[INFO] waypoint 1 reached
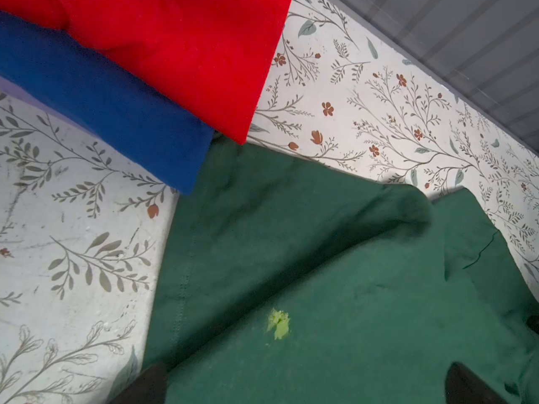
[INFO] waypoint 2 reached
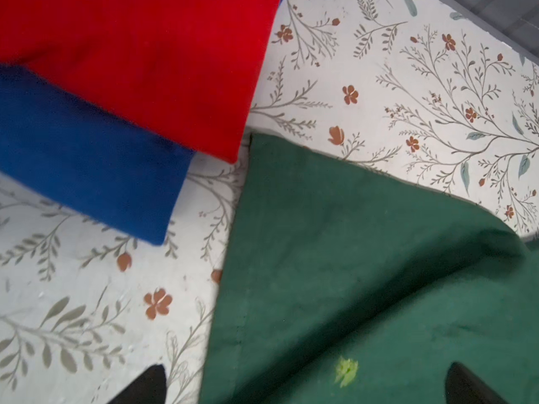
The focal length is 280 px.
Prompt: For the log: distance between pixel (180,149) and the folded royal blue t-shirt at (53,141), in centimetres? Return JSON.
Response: {"result_cm": 5.5}

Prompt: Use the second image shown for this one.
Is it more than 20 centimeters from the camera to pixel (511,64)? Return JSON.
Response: {"result": true}

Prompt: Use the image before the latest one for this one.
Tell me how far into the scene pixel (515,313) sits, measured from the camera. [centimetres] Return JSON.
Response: {"result_cm": 34.8}

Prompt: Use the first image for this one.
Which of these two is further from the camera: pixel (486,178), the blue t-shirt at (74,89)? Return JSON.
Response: {"result": "pixel (486,178)"}

